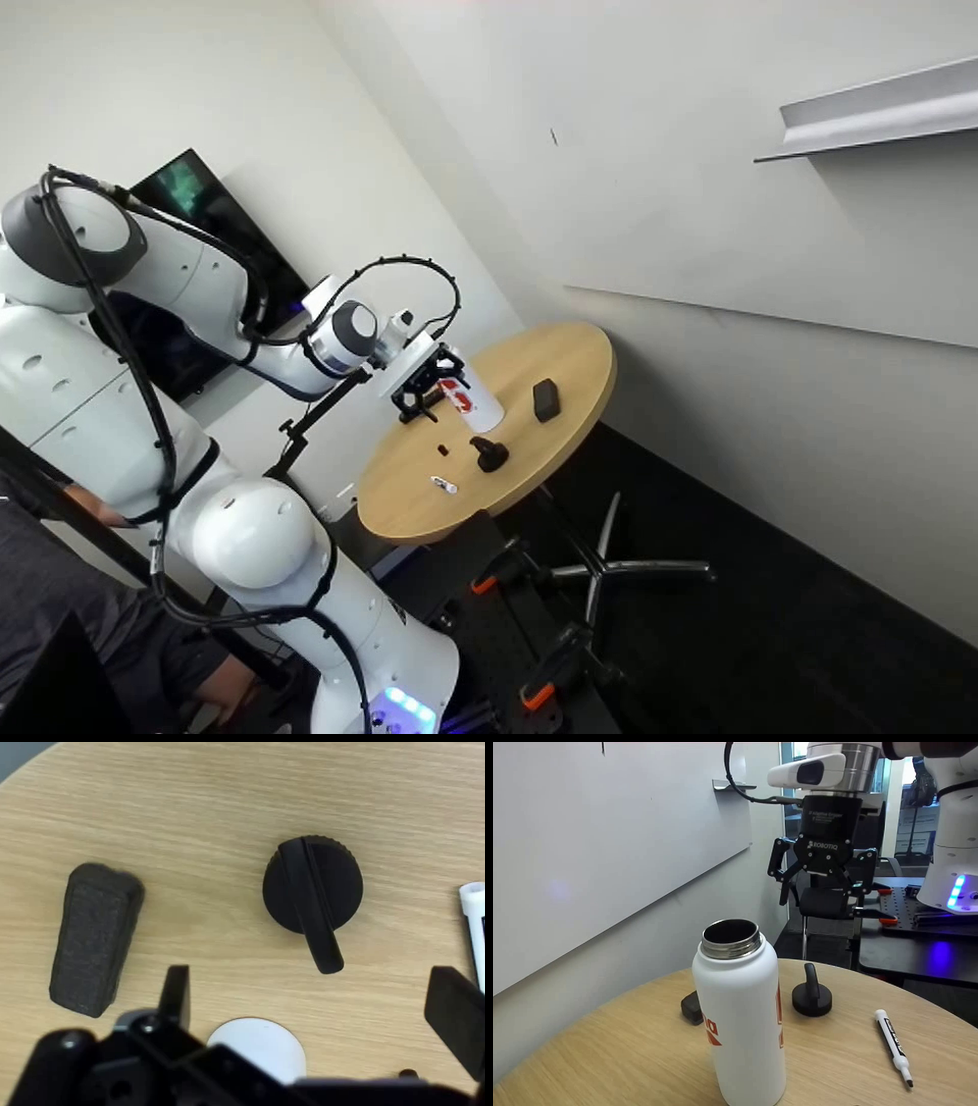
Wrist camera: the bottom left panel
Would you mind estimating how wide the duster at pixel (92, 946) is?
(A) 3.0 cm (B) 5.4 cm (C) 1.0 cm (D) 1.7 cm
B
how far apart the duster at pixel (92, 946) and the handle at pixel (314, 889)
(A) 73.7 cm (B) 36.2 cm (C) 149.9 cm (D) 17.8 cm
D
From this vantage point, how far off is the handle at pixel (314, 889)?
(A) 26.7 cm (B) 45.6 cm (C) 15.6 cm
A
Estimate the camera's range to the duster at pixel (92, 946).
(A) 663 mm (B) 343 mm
B
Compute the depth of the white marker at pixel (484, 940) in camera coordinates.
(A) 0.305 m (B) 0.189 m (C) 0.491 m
A
